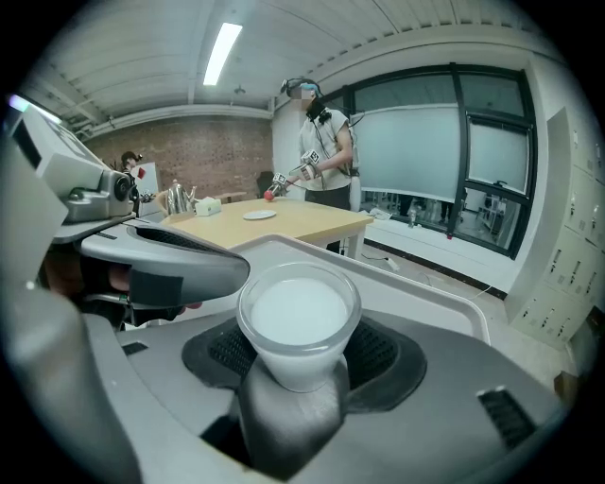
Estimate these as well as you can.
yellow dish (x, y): not found
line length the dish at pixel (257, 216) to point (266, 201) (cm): 52.1
